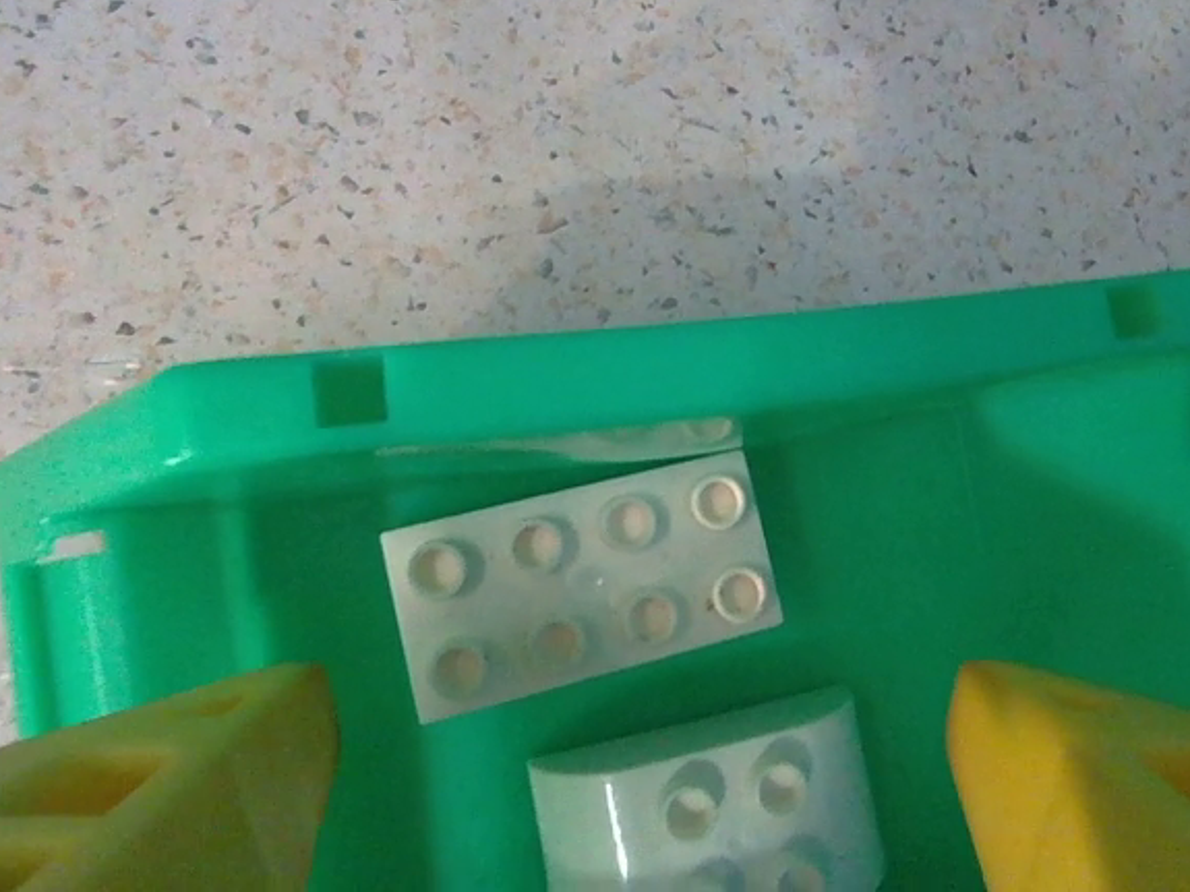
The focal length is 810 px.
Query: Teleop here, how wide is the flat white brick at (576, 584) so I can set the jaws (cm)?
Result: 3.1 cm
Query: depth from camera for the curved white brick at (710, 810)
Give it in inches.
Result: 5.2 in
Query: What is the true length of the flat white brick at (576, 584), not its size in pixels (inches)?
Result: 2.5 in
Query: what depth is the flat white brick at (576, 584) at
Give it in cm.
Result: 13.5 cm
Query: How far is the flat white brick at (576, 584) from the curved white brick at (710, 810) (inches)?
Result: 1.7 in
